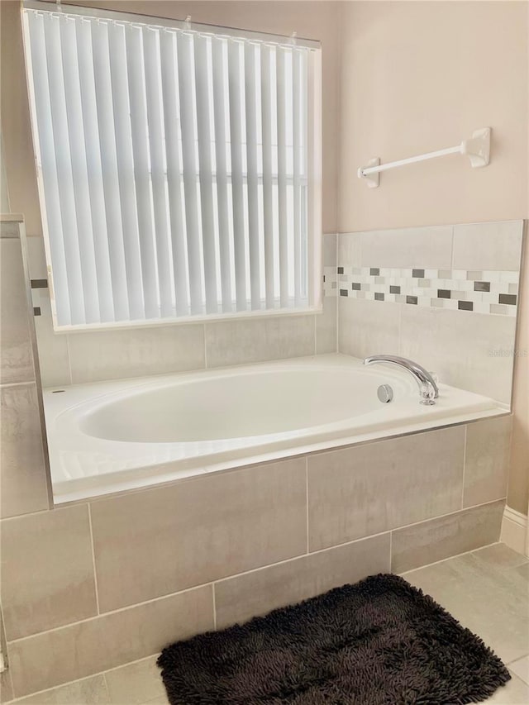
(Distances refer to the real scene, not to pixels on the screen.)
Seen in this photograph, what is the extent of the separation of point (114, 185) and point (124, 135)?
215mm

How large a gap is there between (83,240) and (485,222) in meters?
1.64

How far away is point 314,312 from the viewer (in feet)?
9.20

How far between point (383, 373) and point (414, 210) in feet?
2.41

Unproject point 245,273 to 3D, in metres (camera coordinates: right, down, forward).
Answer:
(-0.10, -0.39, 2.61)

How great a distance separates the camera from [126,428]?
85.9 inches

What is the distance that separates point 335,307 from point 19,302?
6.44 feet

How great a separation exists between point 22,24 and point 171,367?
4.98 feet

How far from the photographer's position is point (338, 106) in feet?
8.81

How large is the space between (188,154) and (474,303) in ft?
4.59

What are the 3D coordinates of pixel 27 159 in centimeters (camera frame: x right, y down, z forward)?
(-96, -78, 214)

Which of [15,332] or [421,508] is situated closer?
[15,332]

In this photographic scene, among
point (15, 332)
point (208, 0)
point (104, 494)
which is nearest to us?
point (15, 332)

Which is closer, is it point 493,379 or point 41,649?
point 41,649

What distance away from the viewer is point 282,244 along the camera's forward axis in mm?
2658

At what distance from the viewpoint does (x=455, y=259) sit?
82.1 inches

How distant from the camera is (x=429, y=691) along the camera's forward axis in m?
1.32

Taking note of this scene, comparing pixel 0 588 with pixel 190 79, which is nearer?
pixel 0 588

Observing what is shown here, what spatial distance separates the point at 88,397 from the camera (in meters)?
2.15

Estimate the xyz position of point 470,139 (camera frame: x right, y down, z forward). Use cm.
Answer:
(74, -76, 189)

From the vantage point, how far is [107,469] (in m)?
1.43

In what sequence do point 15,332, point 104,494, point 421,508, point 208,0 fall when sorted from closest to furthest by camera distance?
1. point 15,332
2. point 104,494
3. point 421,508
4. point 208,0

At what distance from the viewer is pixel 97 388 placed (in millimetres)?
2277
